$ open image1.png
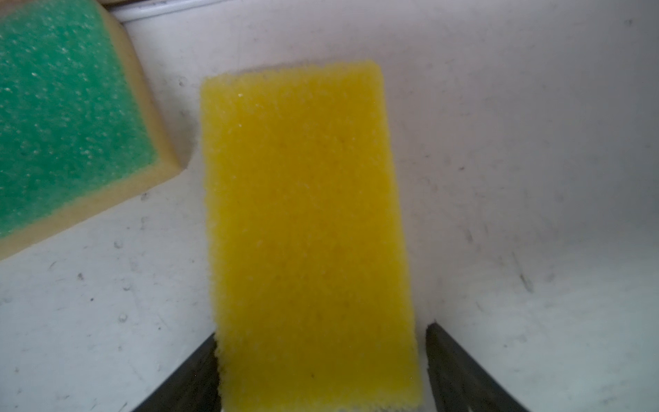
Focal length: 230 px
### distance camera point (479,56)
10.5 centimetres

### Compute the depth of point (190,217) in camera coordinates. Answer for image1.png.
10.1 centimetres

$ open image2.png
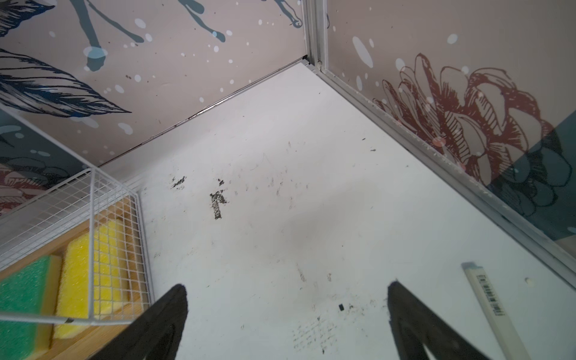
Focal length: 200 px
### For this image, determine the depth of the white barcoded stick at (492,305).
19.2 centimetres

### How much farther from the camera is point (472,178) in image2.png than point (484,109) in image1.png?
20.0 centimetres

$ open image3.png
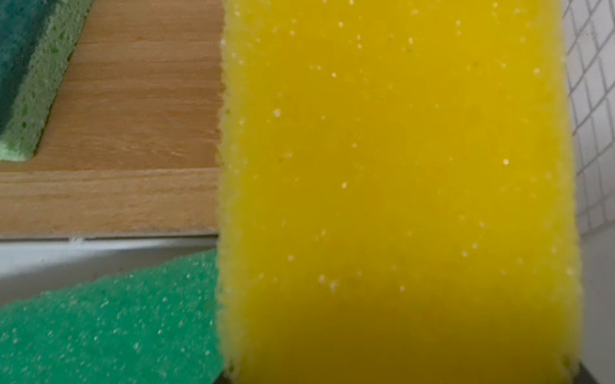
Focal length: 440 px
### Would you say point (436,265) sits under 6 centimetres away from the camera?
no

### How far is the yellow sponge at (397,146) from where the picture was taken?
7.8 centimetres

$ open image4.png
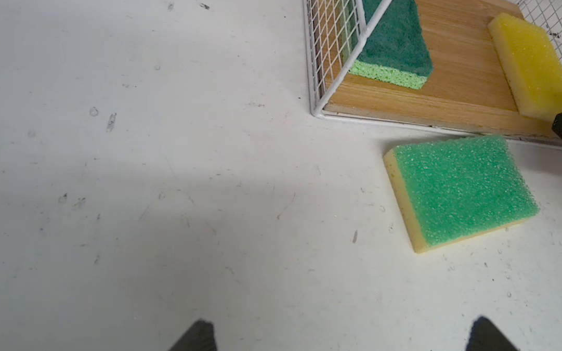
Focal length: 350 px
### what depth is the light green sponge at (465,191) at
24.3 centimetres

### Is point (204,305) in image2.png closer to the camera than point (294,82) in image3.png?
no

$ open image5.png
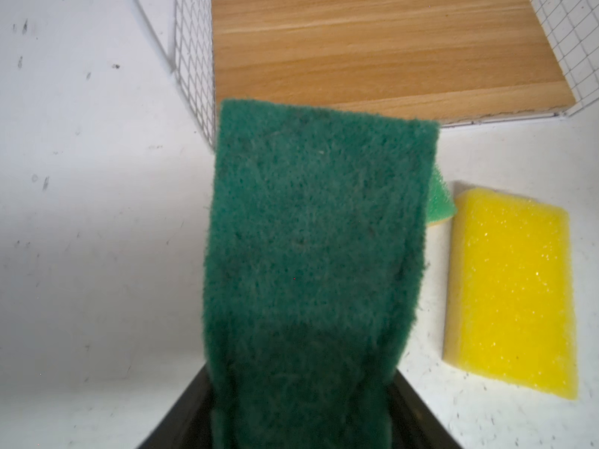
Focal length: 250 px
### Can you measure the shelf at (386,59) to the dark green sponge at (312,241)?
20.2 centimetres

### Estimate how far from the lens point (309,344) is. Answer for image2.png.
20.7 centimetres

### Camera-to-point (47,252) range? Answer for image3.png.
20.5 centimetres

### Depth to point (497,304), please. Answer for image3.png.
7.5 centimetres

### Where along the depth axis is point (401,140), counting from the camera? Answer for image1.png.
10.4 centimetres

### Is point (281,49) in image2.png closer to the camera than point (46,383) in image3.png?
no

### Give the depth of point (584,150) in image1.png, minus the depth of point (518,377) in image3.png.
2.9 centimetres

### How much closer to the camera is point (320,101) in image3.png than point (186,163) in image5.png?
11.9 centimetres

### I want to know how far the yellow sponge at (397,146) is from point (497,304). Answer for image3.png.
3.1 centimetres

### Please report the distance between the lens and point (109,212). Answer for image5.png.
19.1 centimetres

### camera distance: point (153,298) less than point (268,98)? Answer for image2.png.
yes

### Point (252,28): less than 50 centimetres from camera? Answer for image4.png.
yes

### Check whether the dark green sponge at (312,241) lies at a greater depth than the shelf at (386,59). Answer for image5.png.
no

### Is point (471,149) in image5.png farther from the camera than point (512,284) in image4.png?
no

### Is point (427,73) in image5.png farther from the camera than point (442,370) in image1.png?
yes

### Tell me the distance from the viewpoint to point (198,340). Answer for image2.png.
22.7 centimetres

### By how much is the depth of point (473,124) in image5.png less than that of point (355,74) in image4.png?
5.1 centimetres

